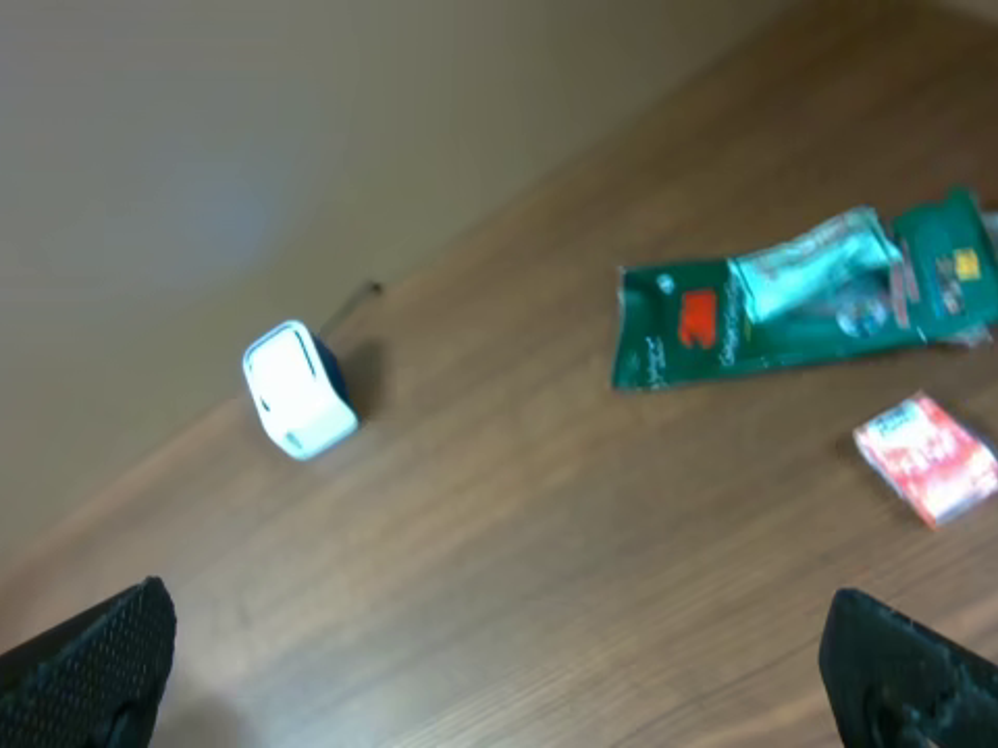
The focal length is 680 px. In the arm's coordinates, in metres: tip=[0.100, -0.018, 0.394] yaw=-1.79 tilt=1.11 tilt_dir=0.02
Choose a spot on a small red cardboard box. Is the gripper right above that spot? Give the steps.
Small red cardboard box: at (930, 458)
Going straight down, the gripper lands: below the image
Gap right in the image ~ 0.126 m
Gap up in the image ~ 0.181 m
Image right, in the arm's axes = (cos(yaw), sin(yaw)) = (cos(-1.79), sin(-1.79)) = (-0.217, -0.976)
Image up, in the arm's axes = (-sin(yaw), cos(yaw)) = (0.976, -0.217)
Move = gap right * image right + gap up * image up = 0.126 * (-0.217, -0.976) + 0.181 * (0.976, -0.217) = (0.149, -0.162) m
New position = tip + move = (0.100, -0.018) + (0.149, -0.162) = (0.249, -0.180) m
Distance to move = sqrt(0.149**2 + (-0.162)**2) = 0.220 m
Lined up (within 0.02 m)? 0.220 >= 0.02, so no
